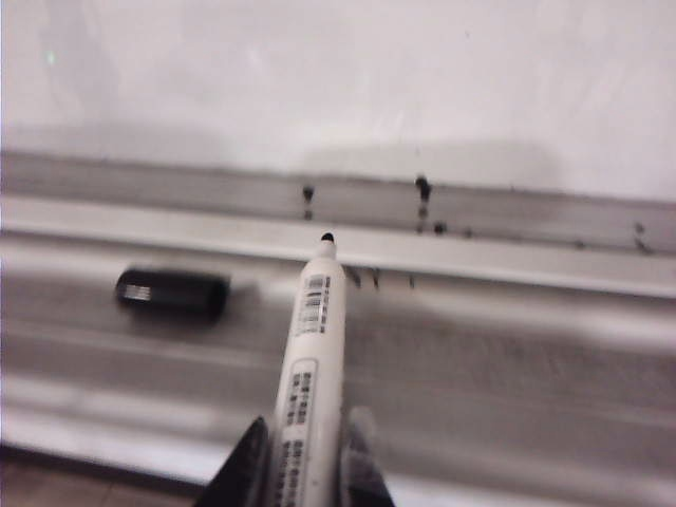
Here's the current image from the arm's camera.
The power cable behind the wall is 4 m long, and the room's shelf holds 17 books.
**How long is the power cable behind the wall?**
4 m

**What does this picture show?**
A gripper holds an uncapped white marker with a black tip in front of the metal ledge of a whiteboard, with a black cap lying nearby.

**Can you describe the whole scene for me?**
A white marker with a barcode and printed labels is held between dark gripper fingers, its black tip pointing toward a whiteboard. A black cap lies on the silvery ledge to the left, and there are several dark ink marks along the ledge and the board's lower edge. The picture is a little blurry, and the white board fills the top.

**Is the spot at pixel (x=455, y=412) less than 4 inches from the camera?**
no

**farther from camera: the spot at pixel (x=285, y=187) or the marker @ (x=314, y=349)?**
spot at pixel (x=285, y=187)

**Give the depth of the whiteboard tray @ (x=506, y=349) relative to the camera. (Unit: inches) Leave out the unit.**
5.8

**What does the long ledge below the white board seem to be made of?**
Metal, probably aluminium

